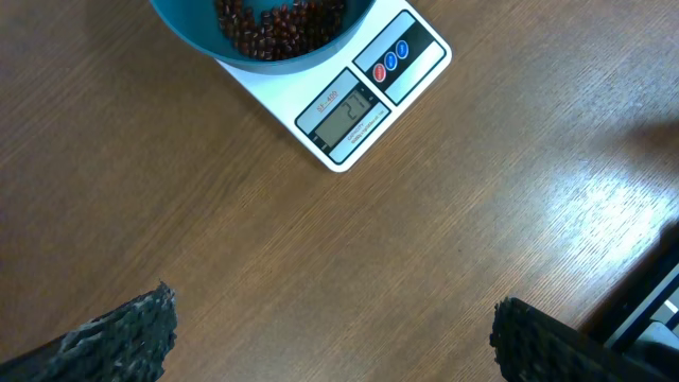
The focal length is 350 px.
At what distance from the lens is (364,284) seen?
312 mm

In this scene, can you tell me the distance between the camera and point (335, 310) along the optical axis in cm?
31.1

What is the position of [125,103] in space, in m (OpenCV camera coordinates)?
(-0.202, -0.084, 0.322)

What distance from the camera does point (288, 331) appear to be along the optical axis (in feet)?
1.019

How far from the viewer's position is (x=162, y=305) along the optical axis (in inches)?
3.51

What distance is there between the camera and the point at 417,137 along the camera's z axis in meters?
0.319

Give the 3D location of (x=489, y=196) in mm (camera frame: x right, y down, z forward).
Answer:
(137, 4, 316)

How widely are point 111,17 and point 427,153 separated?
32.7 centimetres

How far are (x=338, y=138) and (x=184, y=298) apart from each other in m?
0.202

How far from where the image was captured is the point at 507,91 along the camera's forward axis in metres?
0.320

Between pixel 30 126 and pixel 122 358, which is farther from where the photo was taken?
pixel 30 126

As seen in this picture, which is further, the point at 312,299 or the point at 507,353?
the point at 312,299

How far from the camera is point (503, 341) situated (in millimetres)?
97

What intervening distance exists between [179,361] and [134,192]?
0.160 meters

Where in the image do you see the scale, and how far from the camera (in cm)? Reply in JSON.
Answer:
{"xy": [366, 90], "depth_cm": 30.2}

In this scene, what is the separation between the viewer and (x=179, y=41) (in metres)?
0.325

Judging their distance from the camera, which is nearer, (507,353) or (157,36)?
(507,353)

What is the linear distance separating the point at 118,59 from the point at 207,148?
0.122 metres
